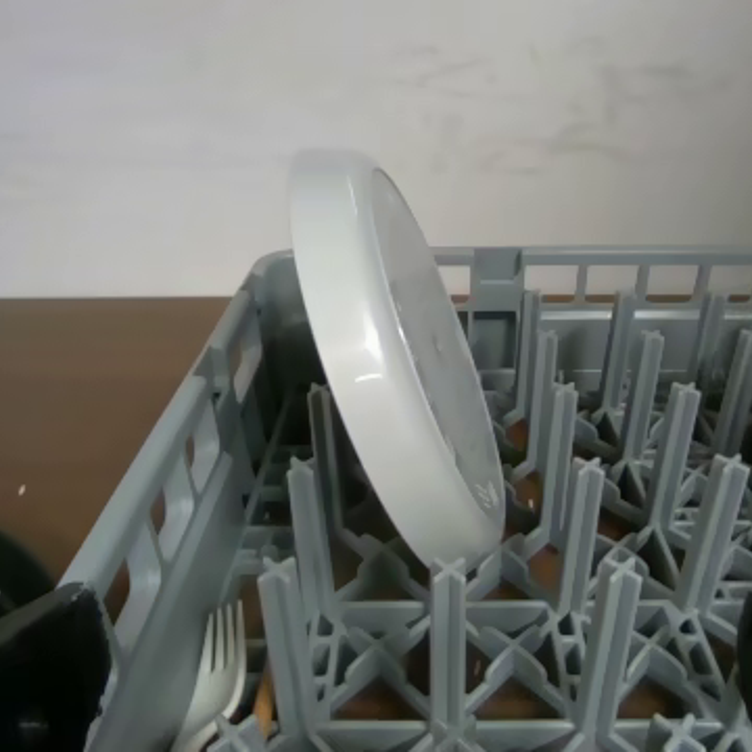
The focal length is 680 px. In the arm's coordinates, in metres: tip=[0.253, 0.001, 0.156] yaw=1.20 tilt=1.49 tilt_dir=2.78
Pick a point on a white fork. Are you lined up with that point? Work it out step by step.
White fork: at (218, 688)
Where the gripper would land if lowered straight down: below the image
Offset right in the image: about -0.079 m
Offset up in the image: about 0.095 m
Image right, in the arm's axes = (cos(yaw), sin(yaw)) = (cos(1.20), sin(1.20)) = (0.362, 0.932)
Image up, in the arm's axes = (-sin(yaw), cos(yaw)) = (-0.932, 0.362)
Move = offset right * image right + offset up * image up = -0.079 * (0.362, 0.932) + 0.095 * (-0.932, 0.362) = (-0.117, -0.039) m
Goal = tip + move = (0.253, 0.001) + (-0.117, -0.039) = (0.136, -0.038) m
Length of the move = sqrt((-0.117)^2 + (-0.039)^2) = 0.123 m
Lined up (within 0.02 m)? 0.123 >= 0.02, so no
